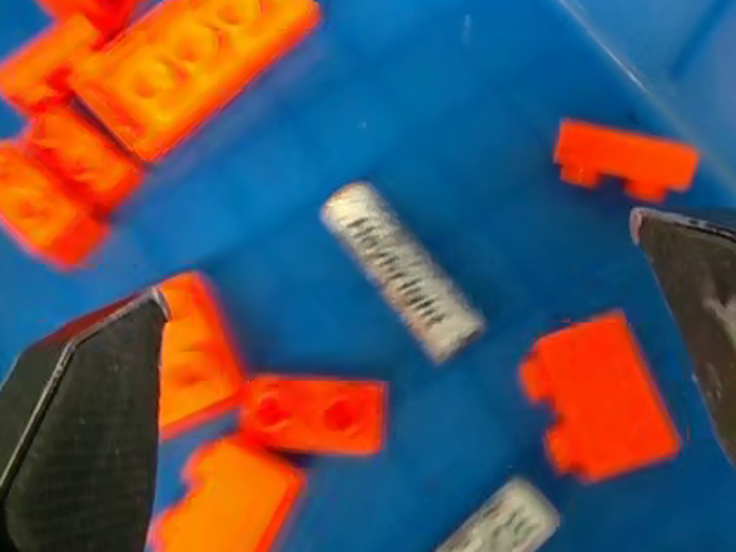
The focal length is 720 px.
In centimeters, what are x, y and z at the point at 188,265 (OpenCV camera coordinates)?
(-4.5, -0.3, 18.0)

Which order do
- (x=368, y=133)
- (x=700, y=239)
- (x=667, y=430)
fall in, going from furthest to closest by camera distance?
1. (x=368, y=133)
2. (x=667, y=430)
3. (x=700, y=239)

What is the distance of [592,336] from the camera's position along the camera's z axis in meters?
0.163

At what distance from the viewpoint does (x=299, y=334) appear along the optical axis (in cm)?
17.5

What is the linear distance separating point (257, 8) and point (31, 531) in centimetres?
15.6

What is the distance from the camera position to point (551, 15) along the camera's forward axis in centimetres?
19.9

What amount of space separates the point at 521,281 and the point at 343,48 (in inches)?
3.20

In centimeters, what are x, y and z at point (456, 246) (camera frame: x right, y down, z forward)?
(2.2, -0.7, 18.2)

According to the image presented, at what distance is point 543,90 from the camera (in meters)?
0.193

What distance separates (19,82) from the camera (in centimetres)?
18.6

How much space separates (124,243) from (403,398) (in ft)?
0.264

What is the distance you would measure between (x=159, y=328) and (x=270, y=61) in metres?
0.113

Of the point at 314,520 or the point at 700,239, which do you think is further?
the point at 314,520

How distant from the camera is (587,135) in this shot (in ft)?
0.590

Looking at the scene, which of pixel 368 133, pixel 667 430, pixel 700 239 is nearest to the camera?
pixel 700 239

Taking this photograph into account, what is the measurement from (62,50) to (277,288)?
0.089 m

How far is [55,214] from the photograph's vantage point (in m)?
0.175

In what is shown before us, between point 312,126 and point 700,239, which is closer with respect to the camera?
point 700,239

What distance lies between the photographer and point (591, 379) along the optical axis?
0.525 ft

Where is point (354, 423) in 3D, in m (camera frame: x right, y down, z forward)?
(-0.003, 0.033, 0.162)

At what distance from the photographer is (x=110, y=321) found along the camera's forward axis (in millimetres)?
86

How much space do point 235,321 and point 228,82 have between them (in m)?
0.064
